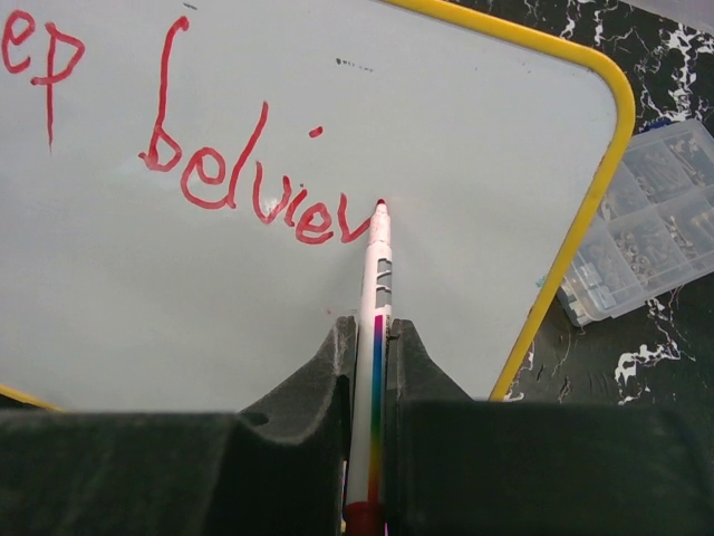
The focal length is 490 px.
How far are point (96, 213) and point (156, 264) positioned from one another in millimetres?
37

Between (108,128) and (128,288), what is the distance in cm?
7.9

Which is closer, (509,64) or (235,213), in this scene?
(509,64)

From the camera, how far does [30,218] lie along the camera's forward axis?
0.257 metres

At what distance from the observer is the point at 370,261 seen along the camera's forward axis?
0.165 meters

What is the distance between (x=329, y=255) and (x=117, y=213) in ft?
0.349

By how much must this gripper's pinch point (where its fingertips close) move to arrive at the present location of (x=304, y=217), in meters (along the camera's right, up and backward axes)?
(-0.029, 0.041, -0.061)

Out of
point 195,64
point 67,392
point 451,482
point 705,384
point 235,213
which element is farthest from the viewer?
point 705,384

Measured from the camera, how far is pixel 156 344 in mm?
266

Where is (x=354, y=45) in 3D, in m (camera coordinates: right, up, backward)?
(-0.001, 0.081, -0.177)

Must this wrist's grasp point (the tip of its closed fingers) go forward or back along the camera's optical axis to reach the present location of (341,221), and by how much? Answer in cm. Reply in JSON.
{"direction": "forward", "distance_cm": 5.7}

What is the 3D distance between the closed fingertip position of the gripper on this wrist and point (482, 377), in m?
0.089

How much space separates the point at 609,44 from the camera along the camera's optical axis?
1.678ft

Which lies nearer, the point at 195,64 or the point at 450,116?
the point at 450,116

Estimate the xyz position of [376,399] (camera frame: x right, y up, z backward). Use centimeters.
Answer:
(0.5, -3.2, -11.9)

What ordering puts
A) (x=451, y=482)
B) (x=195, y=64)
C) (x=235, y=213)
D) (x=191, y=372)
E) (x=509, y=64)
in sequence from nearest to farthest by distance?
(x=451, y=482) → (x=509, y=64) → (x=195, y=64) → (x=235, y=213) → (x=191, y=372)

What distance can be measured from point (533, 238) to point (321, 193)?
0.088 meters

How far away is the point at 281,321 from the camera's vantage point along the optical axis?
0.772ft

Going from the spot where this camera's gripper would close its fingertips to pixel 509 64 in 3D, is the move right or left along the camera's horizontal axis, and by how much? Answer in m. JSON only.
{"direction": "right", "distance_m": 0.047}

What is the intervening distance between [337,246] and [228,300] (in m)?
0.066

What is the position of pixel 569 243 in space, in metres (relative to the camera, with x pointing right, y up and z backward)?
(0.083, 0.009, -0.181)

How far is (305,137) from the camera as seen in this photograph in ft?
0.646

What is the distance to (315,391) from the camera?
0.088 metres

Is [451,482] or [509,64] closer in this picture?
[451,482]

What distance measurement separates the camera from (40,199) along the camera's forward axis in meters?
0.251

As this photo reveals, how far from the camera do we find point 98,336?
277 millimetres

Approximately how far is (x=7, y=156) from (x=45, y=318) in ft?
0.293
